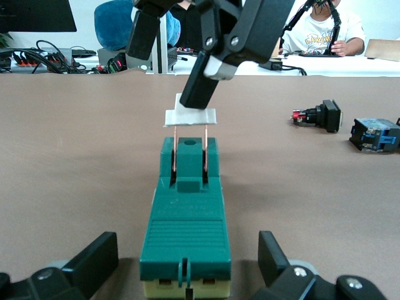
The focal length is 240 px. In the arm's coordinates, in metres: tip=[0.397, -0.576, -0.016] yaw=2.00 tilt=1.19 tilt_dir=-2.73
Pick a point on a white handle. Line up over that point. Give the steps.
White handle: pixel (190, 117)
Going straight down, the gripper lands at: (186, 243)
Error right in the image ~ 0.001 m
Error up in the image ~ 0.059 m
Image right, in the arm's axes = (cos(yaw), sin(yaw)) = (cos(2.00), sin(2.00)) = (-0.416, 0.909)
Image up, in the arm's axes = (-sin(yaw), cos(yaw)) = (-0.909, -0.416)
Move = error right * image right + error up * image up = 0.001 * (-0.416, 0.909) + 0.059 * (-0.909, -0.416) = (-0.054, -0.024) m
Goal = tip + move = (0.397, -0.576) + (-0.054, -0.024) = (0.343, -0.600) m
Length of the move = sqrt((-0.054)**2 + (-0.024)**2) = 0.059 m
Lined up before moving (within 0.02 m)? 0.059 >= 0.02, so no
